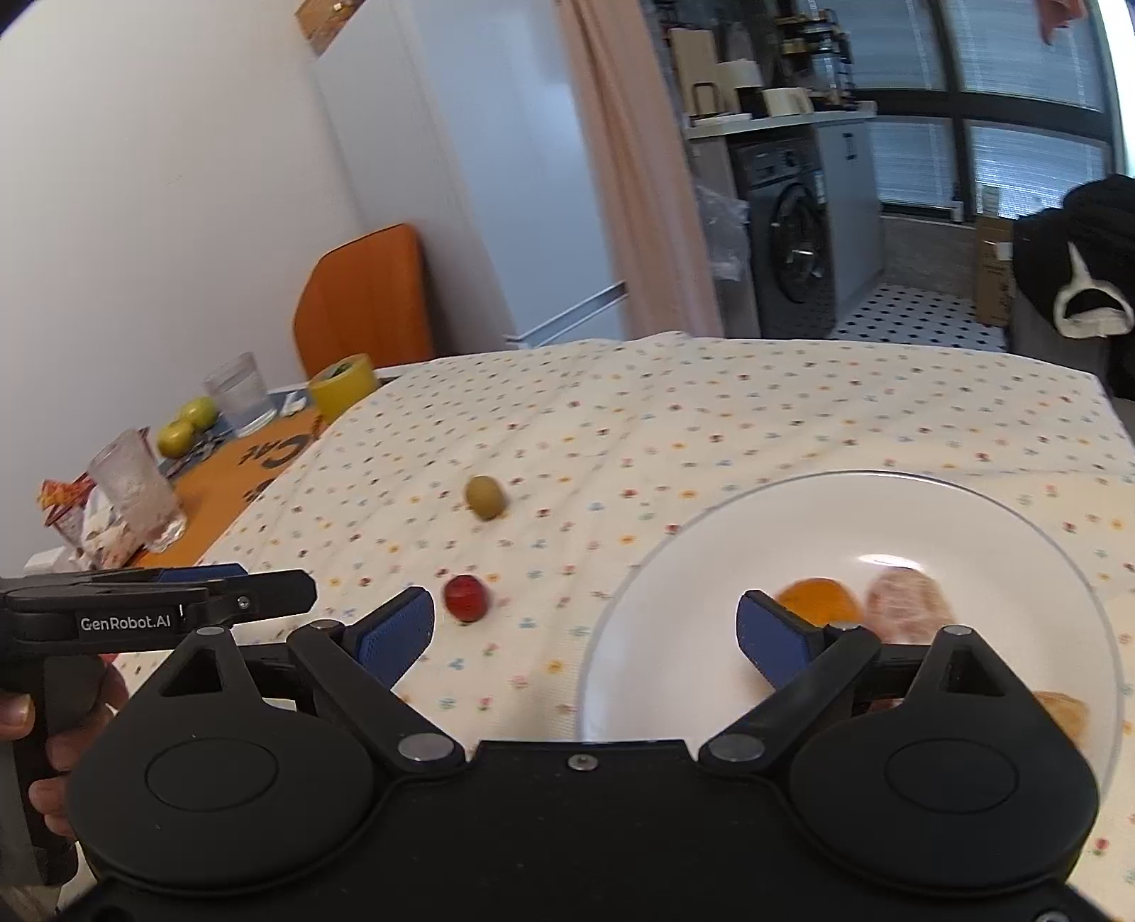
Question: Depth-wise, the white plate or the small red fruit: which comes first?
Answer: white plate

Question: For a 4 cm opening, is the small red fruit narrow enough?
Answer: Yes

